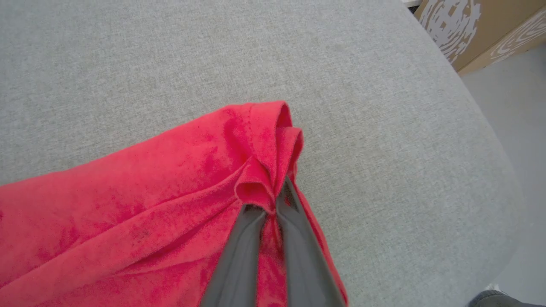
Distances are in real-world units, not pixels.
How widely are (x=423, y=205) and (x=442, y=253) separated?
0.039 metres

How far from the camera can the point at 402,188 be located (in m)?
0.163

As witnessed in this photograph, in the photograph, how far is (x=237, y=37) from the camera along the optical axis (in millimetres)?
185

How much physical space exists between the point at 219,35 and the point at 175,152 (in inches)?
4.58

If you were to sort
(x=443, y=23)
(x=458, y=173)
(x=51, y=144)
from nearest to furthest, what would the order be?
(x=51, y=144) → (x=458, y=173) → (x=443, y=23)

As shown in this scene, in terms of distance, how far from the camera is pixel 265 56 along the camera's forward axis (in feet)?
0.593

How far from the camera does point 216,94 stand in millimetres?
164

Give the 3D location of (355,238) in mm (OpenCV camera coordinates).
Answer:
(60, 62, 151)

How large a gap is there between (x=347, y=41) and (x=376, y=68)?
3.8cm

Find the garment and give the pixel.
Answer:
(149,205)

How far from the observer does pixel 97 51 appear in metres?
0.168

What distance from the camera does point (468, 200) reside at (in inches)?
6.65

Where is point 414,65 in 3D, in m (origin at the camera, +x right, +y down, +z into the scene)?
(0.138, -0.084, 0.199)

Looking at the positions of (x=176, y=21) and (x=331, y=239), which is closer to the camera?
(x=331, y=239)

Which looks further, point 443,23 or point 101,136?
point 443,23

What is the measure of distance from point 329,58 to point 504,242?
0.213 metres

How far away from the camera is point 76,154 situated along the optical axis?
140 millimetres

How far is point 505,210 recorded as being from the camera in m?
0.169
